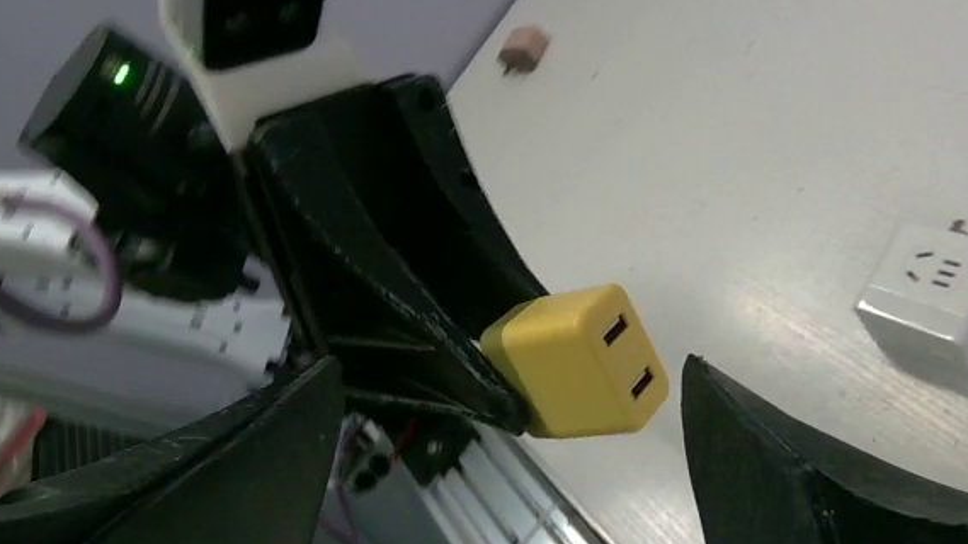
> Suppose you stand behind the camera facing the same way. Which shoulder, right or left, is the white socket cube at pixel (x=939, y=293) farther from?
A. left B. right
A
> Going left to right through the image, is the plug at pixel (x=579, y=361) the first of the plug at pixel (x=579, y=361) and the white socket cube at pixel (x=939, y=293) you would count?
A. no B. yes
B
